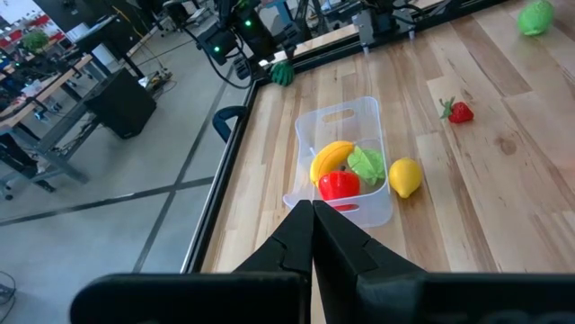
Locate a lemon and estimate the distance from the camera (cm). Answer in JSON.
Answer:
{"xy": [406, 176], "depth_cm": 39.3}

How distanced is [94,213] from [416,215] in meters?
2.89

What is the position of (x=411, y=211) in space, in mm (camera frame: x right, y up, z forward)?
(161, -63, 385)

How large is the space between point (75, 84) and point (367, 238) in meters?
3.94

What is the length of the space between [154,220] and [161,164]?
0.71 m

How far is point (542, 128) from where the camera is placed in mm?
388

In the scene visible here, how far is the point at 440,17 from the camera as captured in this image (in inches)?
26.09

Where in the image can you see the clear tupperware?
(346,112)

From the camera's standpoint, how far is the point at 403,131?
1.611ft

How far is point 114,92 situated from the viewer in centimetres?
305.2

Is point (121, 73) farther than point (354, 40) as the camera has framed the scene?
Yes

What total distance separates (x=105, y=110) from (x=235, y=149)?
3.02 meters

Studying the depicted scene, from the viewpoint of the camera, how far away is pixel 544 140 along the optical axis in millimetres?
374

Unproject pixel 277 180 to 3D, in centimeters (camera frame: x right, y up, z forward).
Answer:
(-2.4, -3.0, 54.1)

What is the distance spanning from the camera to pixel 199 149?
257.6 centimetres

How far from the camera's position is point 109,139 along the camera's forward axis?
11.875 feet

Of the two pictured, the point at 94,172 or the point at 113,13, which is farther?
the point at 113,13

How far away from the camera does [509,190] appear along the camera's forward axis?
0.35 m

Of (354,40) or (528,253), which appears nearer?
(528,253)
